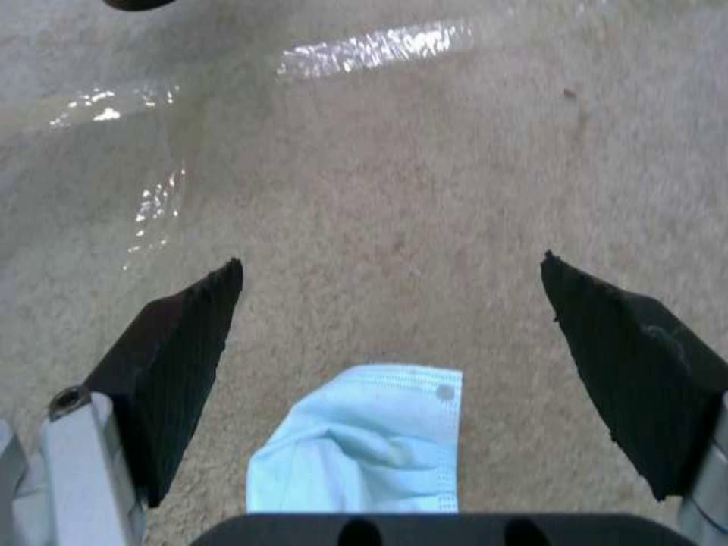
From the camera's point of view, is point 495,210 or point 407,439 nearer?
point 407,439

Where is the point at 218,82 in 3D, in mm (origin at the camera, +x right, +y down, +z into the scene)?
(-133, -129, 331)

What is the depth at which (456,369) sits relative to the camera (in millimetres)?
197

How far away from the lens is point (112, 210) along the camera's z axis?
274mm

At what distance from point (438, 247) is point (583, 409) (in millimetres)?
101

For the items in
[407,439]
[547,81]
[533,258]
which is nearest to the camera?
[407,439]

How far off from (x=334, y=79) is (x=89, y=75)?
0.811 ft

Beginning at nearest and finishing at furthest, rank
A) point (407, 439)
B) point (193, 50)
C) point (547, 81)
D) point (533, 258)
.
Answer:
point (407, 439), point (533, 258), point (547, 81), point (193, 50)

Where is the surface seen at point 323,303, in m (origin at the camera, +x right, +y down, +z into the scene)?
(-0.025, 0.014, 0.222)

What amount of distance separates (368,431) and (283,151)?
0.586 ft

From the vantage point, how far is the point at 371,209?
0.250m

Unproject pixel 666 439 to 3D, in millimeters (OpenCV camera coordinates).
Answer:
(64, 27, 78)

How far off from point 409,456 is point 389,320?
2.33 inches

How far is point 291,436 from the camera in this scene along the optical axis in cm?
17.2

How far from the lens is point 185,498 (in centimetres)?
18.1

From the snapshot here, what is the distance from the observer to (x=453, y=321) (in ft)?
0.683

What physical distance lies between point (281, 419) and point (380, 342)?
2.42 inches

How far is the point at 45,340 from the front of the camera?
229mm

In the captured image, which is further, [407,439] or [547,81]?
[547,81]

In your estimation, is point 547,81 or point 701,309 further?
point 547,81

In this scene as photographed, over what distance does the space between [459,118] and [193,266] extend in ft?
0.679

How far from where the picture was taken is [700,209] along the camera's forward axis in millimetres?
225

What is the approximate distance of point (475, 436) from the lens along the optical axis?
181 mm
